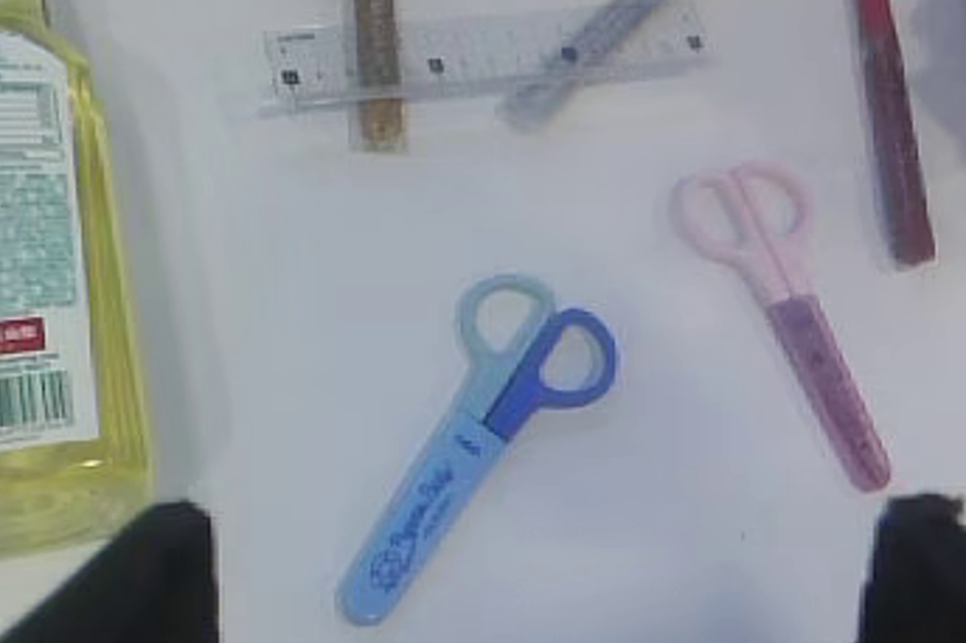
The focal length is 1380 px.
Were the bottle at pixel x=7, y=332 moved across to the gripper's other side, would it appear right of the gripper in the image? yes
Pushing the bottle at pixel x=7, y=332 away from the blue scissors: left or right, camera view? left
